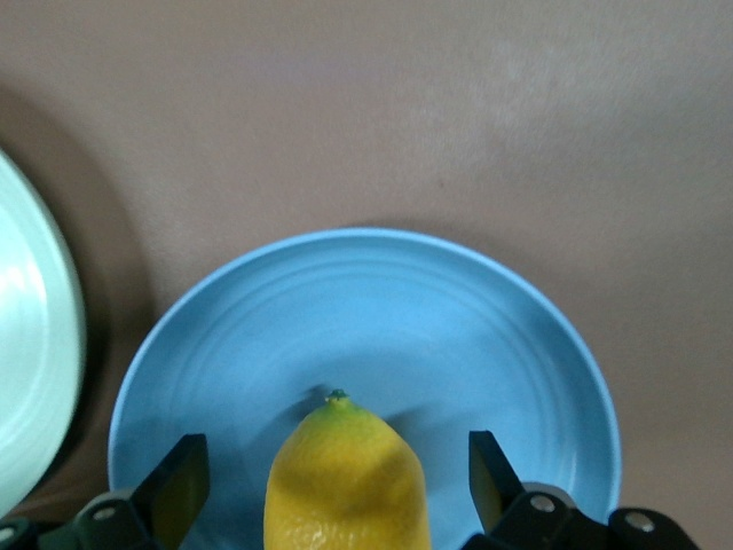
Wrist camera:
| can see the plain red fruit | No. |
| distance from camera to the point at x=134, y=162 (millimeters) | 176 |
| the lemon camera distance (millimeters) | 141 |
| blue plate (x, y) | x=367, y=309 |
